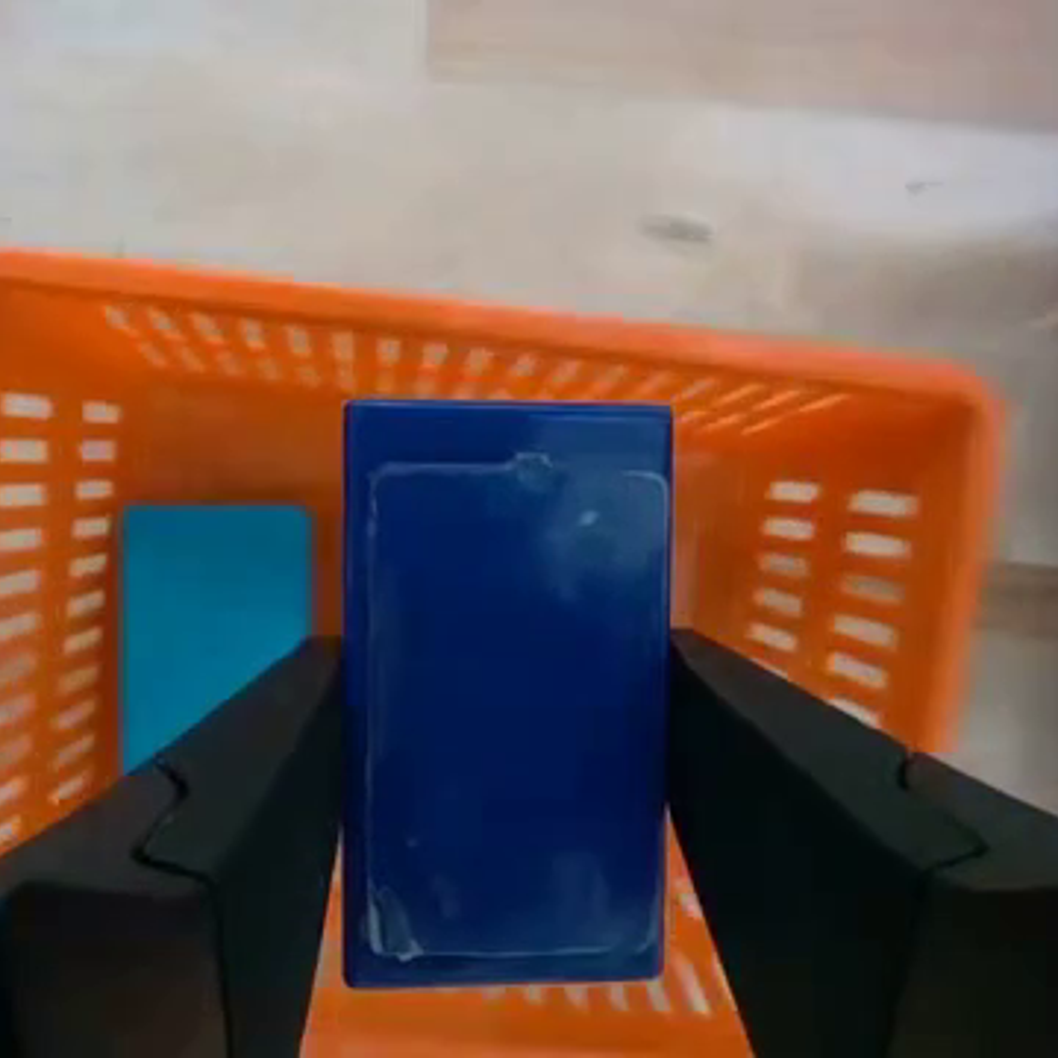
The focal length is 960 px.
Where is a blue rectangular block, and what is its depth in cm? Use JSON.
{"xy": [504, 495], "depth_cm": 9.7}
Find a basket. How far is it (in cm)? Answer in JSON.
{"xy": [145, 383], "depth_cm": 18.4}
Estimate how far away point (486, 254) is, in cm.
19.3
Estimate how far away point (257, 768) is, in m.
0.07
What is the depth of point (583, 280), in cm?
19.4
